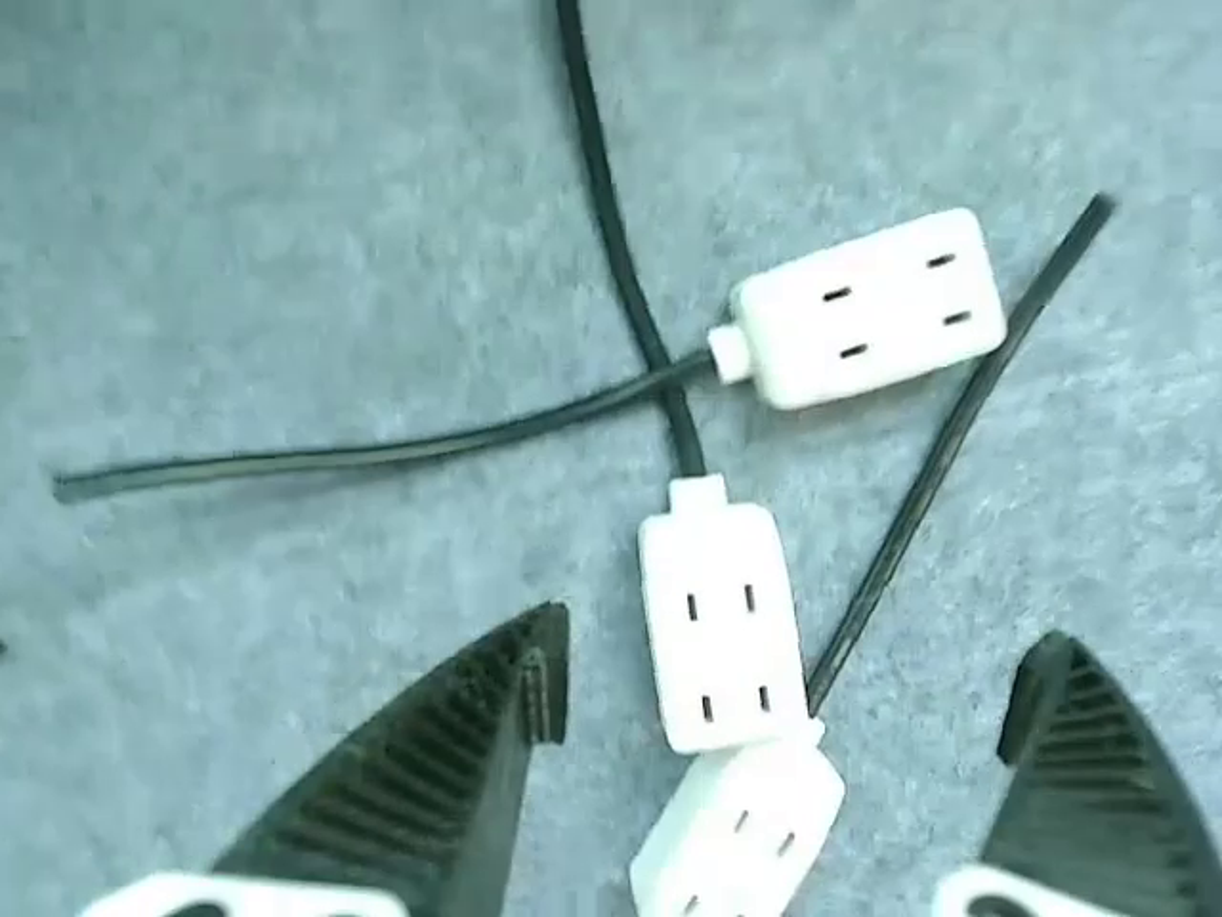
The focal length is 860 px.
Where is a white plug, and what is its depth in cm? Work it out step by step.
Position in the image: (898, 304)
Opposite edges: (716, 363), (992, 273)
Apparent size = √((992 − 716)² + (363 − 273)²) = 290 px
True size ≈ 6.2 cm
Distance from the camera = focal length × true size / apparent size = 860 × 6.2 / 290 = 18.4 cm
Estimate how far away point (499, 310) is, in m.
0.198
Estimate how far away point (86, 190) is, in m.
0.187
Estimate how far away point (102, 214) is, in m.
0.187
